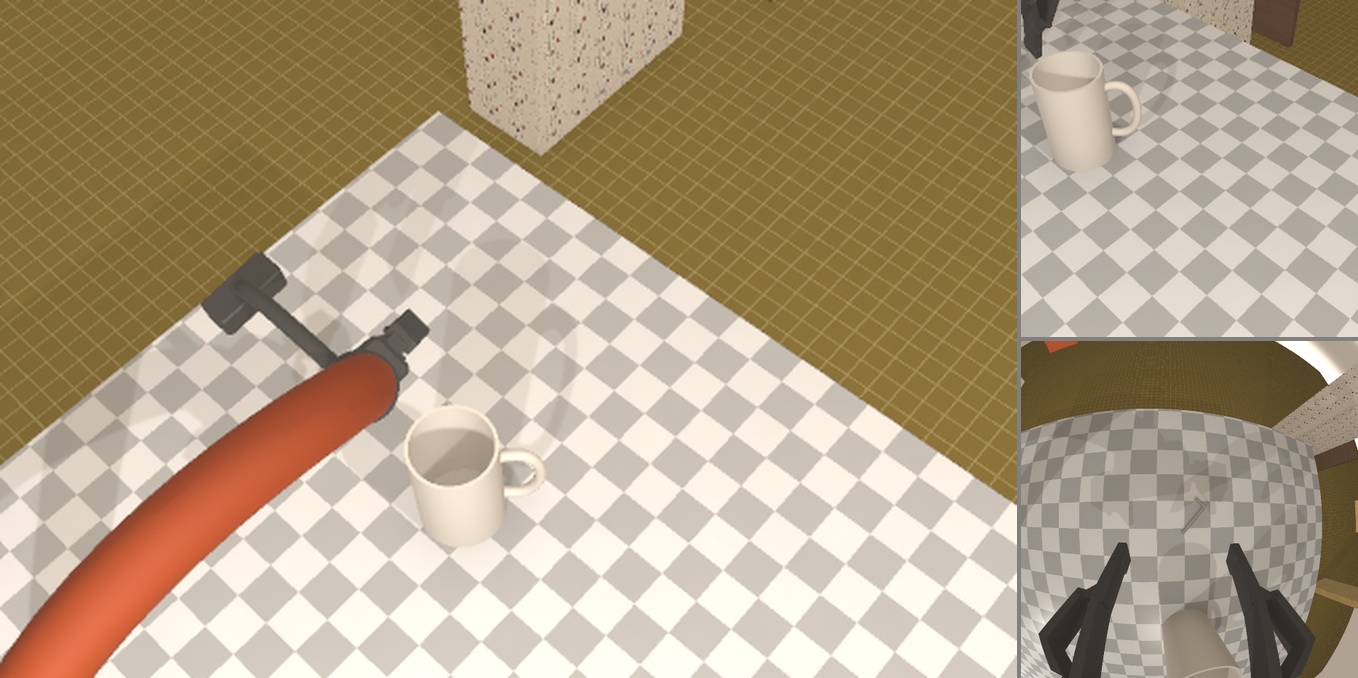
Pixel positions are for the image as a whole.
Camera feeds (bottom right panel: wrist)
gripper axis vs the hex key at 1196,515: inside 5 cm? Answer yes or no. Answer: yes
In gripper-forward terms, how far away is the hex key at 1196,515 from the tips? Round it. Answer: 0.07 m
